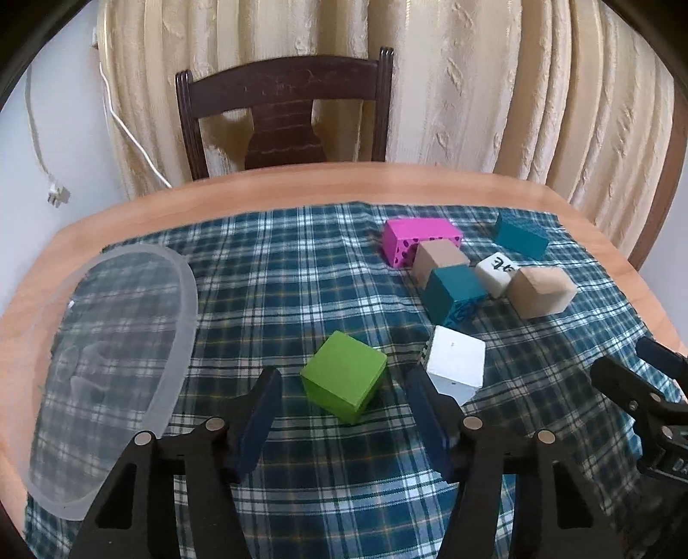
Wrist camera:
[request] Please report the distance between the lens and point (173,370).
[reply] About 0.102 meters.
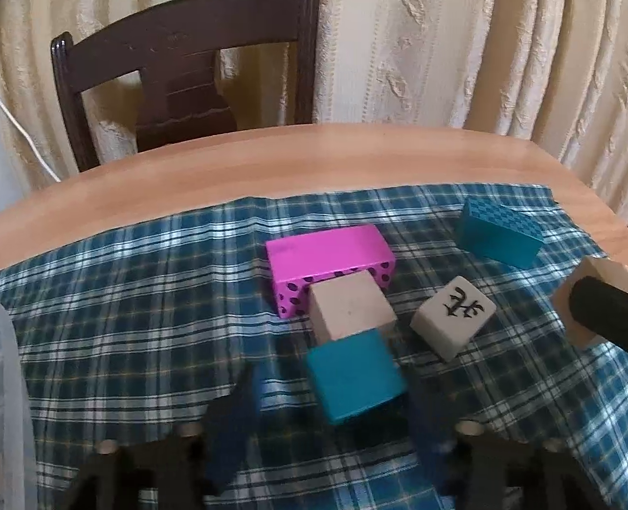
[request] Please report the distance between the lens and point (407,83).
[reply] About 0.531 meters.
